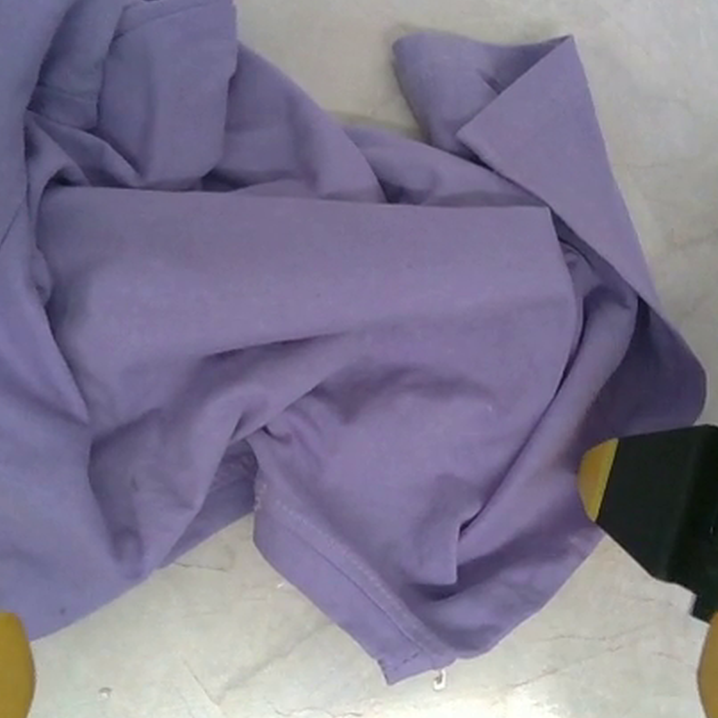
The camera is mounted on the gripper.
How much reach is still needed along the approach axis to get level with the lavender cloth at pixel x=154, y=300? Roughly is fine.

156 mm

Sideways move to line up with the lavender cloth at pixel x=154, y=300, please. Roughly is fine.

70 mm left

